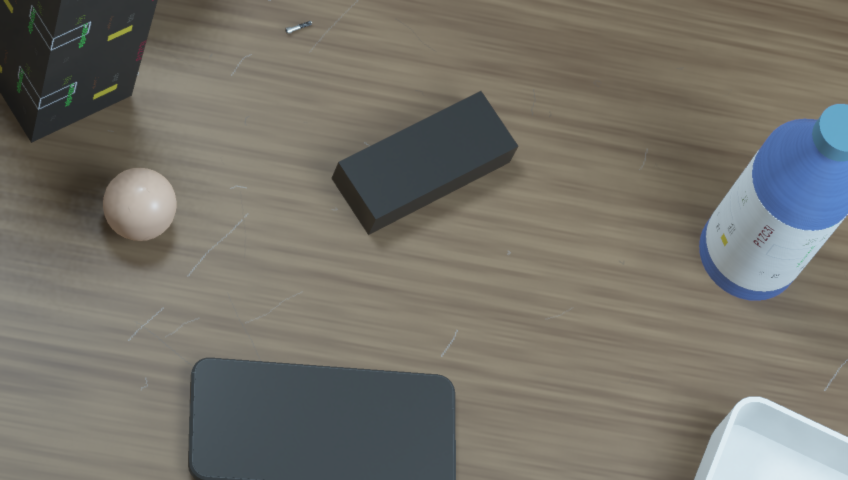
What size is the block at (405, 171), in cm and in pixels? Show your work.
Actual size ≈ 10.8 cm
Edges: (347, 201), (502, 122)
Size in pixels = sqrt((502 - 347)^2 + (201 - 122)^2) = 174 px
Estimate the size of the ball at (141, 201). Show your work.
Actual size ≈ 4.2 cm
Edges: (114, 229), (165, 178)
Size in pixels = sqrt((165 - 114)^2 + (229 - 178)^2) = 72 px
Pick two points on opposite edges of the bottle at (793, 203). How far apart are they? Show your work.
Actual size ≈ 6.2 cm
Edges: (746, 168), (831, 232)
Size in pixels = sqrt((831 - 746)^2 + (232 - 168)^2) = 106 px
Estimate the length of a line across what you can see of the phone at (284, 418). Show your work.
Actual size ≈ 15.7 cm
Edges: (189, 418), (455, 418)
Size in pixels = 455 - 189 = 266 px
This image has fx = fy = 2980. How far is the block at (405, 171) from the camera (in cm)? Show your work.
Distance from the camera = focal length * actual size / size in pixels = 2980 * 10.8 / 174 = 185.0 cm
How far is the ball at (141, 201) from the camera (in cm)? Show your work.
Distance from the camera = focal length * actual size / size in pixels = 2980 * 4.2 / 72 = 173.8 cm
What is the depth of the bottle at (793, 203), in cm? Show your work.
Distance from the camera = focal length * actual size / size in pixels = 2980 * 6.2 / 106 = 174.3 cm
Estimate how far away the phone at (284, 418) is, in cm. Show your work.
Distance from the camera = focal length * actual size / size in pixels = 2980 * 15.7 / 266 = 175.9 cm
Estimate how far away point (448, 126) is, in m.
1.804
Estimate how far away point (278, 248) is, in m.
1.774
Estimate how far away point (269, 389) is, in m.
1.727
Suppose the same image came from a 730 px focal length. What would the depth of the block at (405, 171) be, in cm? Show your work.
Distance from the camera = focal length * actual size / size in pixels = 730 * 10.8 / 174 = 45.3 cm
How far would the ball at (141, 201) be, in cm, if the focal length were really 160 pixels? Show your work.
Distance from the camera = focal length * actual size / size in pixels = 160 * 4.2 / 72 = 9.3 cm
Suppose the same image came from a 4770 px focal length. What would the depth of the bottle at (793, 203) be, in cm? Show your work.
Distance from the camera = focal length * actual size / size in pixels = 4770 * 6.2 / 106 = 279.0 cm
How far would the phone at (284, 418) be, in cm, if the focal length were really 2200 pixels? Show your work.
Distance from the camera = focal length * actual size / size in pixels = 2200 * 15.7 / 266 = 129.8 cm
